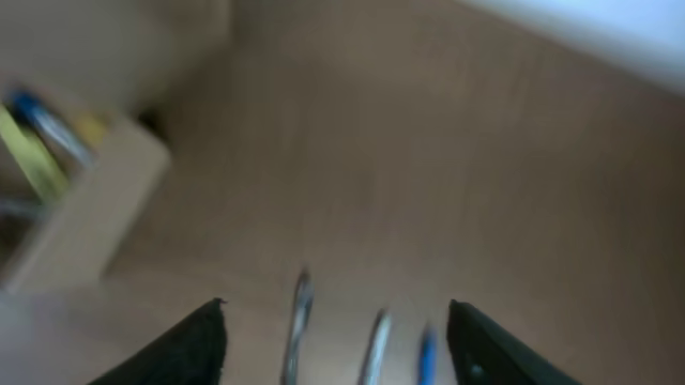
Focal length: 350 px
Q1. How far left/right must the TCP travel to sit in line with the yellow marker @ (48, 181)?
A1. 0.257 meters left.

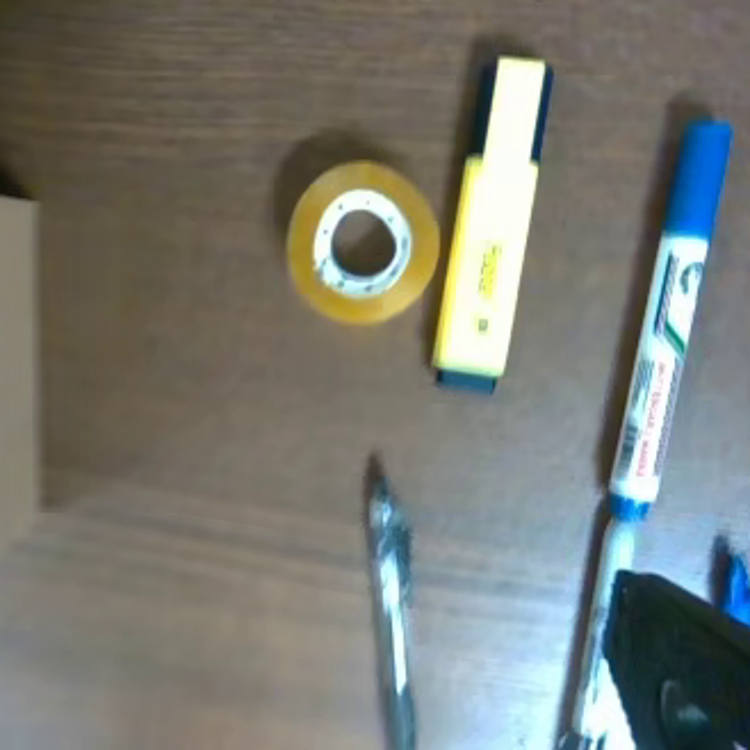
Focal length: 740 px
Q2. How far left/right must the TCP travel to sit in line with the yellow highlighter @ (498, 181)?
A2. 0.079 meters right.

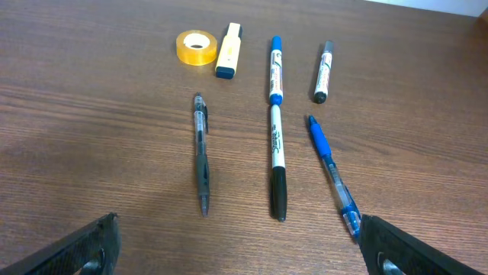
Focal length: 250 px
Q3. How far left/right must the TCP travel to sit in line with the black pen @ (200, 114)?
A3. 0.045 meters left.

